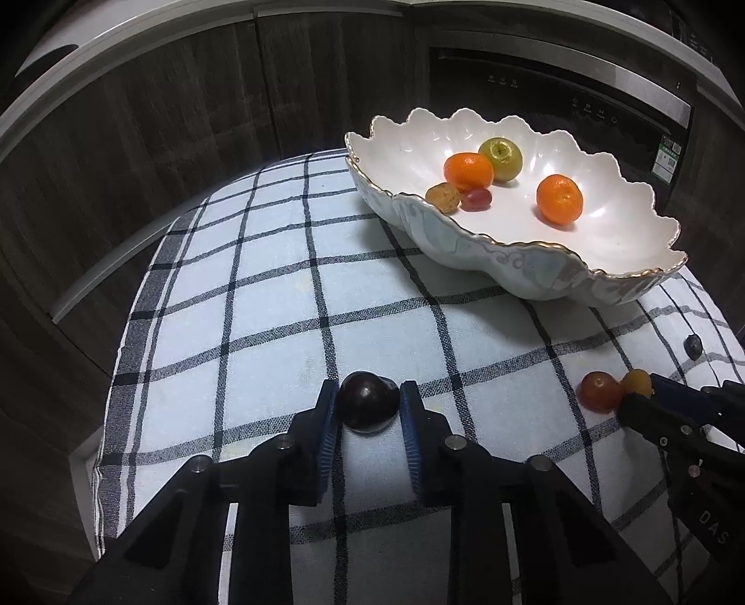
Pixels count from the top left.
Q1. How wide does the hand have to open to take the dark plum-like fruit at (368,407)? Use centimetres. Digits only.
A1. 2.6

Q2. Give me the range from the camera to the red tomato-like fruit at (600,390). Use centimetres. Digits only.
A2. 10.7

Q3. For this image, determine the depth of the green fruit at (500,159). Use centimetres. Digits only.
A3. 22.7

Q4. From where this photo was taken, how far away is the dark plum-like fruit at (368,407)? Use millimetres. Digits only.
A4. 110

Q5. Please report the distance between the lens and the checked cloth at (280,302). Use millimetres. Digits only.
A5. 173

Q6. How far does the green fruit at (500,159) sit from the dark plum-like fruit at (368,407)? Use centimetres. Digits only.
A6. 25.8

